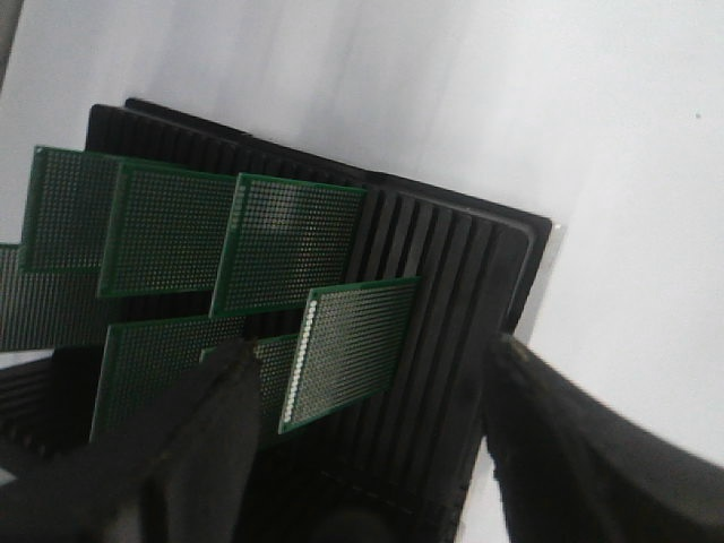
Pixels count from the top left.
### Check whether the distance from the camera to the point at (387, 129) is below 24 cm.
no

